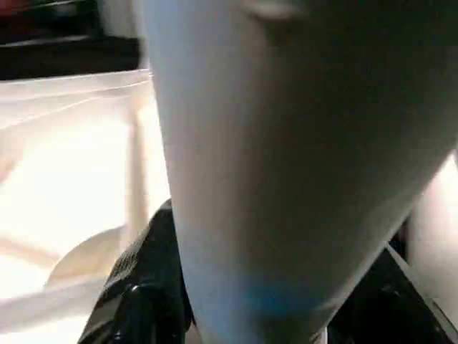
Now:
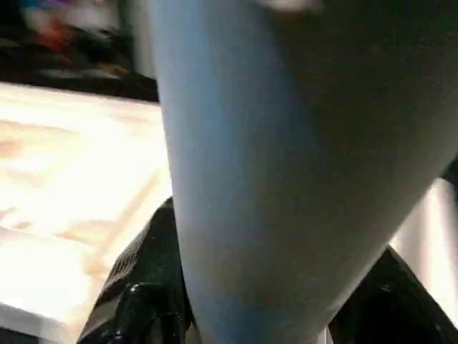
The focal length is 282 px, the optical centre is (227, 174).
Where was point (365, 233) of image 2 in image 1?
on the gripper
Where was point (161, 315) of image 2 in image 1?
on the gripper
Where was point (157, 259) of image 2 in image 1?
on the gripper
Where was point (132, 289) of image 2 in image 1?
on the gripper
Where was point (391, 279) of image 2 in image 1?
on the gripper
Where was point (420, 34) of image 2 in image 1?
on the gripper
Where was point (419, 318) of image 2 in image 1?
on the gripper
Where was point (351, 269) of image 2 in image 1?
on the gripper
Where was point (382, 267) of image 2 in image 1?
on the gripper
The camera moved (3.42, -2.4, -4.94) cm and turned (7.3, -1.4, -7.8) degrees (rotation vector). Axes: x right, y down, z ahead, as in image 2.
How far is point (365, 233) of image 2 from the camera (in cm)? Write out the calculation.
Same point in image 1: it moves with the camera, so can't triangulate
Estimated depth ~ 5.0 cm
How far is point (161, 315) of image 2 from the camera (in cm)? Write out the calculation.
Same point in image 1: it moves with the camera, so can't triangulate
Estimated depth ~ 6.4 cm
